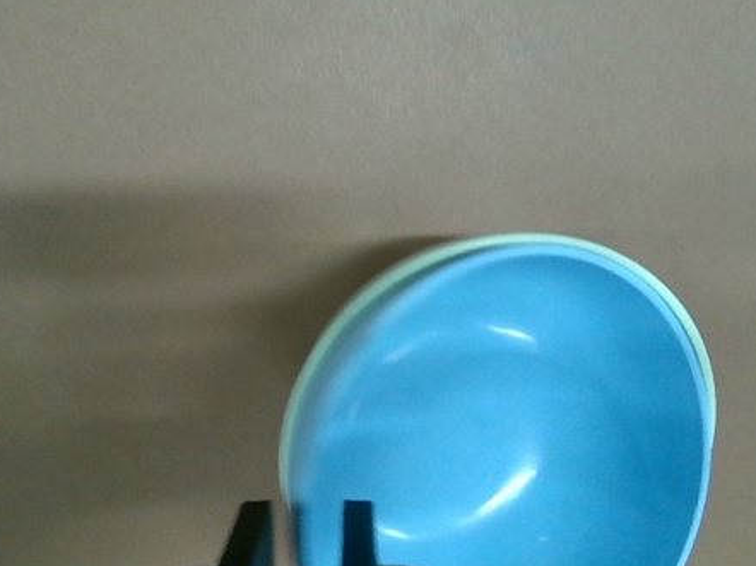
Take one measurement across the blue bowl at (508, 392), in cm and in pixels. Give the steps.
Actual span ≈ 12.8 cm
Edge pixels: (280, 447), (711, 442)
Span in pixels = √((711 - 280)² + (447 - 442)²) = 431 px
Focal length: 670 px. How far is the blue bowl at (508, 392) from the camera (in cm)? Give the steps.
Distance = focal length · actual span / span in pixels = 670 · 12.8 / 431 = 19.9 cm
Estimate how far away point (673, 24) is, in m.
0.223
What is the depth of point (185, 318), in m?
0.228
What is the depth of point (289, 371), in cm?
23.8
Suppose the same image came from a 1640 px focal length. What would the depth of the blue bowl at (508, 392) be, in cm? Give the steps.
Distance = focal length · actual span / span in pixels = 1640 · 12.8 / 431 = 48.7 cm
